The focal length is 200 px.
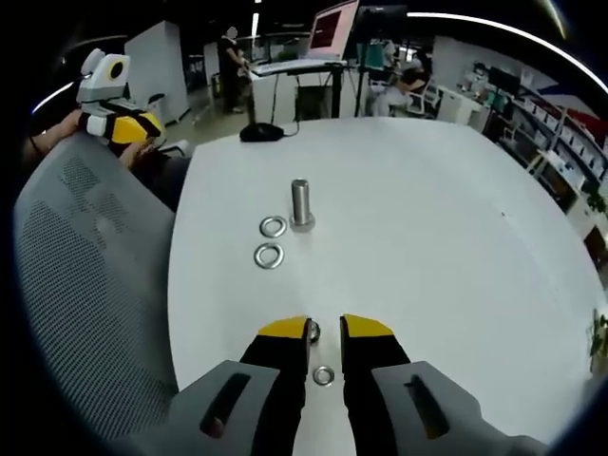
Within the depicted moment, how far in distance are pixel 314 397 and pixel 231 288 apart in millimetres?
144

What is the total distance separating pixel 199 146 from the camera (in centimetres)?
44.4

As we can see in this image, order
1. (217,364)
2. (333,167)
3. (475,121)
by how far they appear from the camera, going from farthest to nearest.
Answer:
(475,121) → (333,167) → (217,364)

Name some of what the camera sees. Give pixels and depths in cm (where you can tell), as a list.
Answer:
- small bolt (314,330)
- threaded stud (302,202): 22.7 cm

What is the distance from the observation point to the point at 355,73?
155.8cm

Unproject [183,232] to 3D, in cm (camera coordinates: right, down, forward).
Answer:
(-19.9, 0.8, 25.1)

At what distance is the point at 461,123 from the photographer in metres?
2.460

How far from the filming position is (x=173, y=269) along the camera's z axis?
0.210 metres

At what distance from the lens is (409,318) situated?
18.0 cm

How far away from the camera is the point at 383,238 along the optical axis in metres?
0.251

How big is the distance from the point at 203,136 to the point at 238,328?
2.925 m

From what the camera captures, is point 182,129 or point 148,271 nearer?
point 148,271

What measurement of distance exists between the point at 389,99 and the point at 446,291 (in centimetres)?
226.3

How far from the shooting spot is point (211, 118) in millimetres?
2831

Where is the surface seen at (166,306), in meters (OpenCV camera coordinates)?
(-0.202, 0.106, 0.197)

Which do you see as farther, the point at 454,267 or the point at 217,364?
the point at 454,267

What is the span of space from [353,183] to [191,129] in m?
3.426

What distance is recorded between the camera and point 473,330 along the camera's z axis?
6.31 inches
